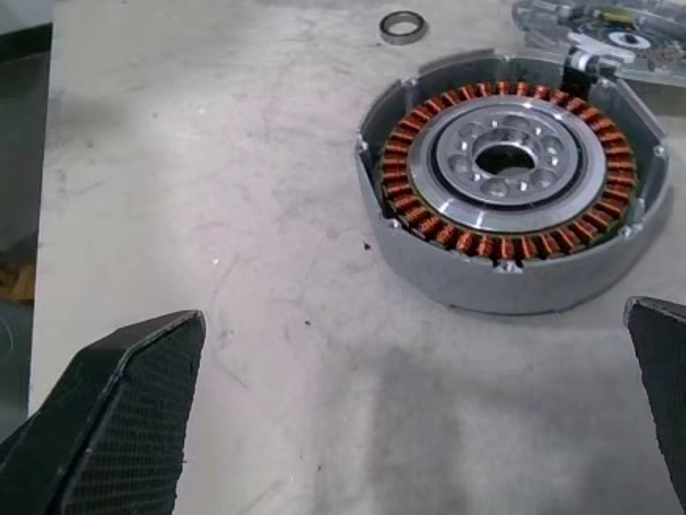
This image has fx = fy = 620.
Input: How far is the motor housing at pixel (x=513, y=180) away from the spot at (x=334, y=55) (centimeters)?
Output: 12.5 centimeters
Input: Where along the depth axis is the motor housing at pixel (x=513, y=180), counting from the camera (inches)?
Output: 7.1 inches
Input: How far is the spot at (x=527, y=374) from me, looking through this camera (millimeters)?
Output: 171 millimeters
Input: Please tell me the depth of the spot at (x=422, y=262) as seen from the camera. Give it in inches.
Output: 6.8 inches
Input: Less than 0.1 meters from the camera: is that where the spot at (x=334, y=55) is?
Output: No
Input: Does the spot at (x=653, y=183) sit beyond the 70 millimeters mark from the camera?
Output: Yes
